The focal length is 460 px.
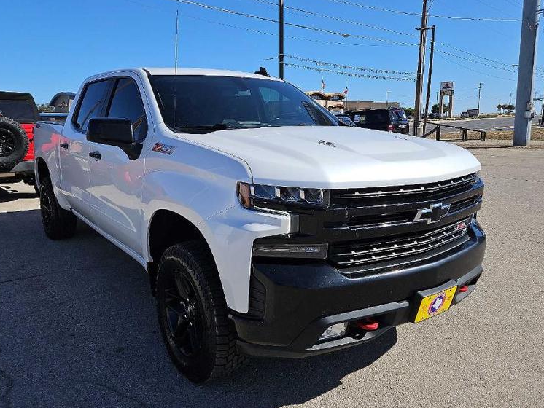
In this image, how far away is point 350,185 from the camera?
212 centimetres

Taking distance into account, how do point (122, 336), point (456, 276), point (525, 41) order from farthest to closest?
point (525, 41), point (122, 336), point (456, 276)

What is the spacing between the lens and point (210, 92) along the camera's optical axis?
3462 millimetres

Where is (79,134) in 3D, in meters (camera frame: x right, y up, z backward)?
(-1.83, 0.66, -4.33)

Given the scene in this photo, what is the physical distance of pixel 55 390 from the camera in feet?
8.53

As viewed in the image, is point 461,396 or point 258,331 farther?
point 461,396

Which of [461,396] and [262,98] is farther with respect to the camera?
[262,98]

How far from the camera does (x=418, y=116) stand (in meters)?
33.0

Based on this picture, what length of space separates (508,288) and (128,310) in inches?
126

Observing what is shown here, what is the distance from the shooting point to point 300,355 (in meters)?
2.24

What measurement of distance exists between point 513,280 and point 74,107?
4564 millimetres

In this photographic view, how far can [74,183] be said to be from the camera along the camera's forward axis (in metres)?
4.44

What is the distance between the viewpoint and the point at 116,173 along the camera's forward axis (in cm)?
339

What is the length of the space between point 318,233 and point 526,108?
2342 centimetres

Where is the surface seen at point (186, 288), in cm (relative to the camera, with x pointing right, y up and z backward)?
(-49, -48, -265)

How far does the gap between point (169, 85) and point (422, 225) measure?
208cm

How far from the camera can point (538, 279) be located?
429 centimetres

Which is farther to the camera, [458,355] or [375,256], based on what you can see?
[458,355]

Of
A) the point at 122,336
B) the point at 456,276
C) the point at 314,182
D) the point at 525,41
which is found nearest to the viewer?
the point at 314,182

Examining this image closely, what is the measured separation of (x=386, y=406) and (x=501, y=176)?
983 centimetres

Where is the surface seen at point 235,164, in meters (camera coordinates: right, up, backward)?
(-0.18, 0.19, -2.25)

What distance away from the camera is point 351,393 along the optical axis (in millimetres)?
2619

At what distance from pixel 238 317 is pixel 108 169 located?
6.17 feet
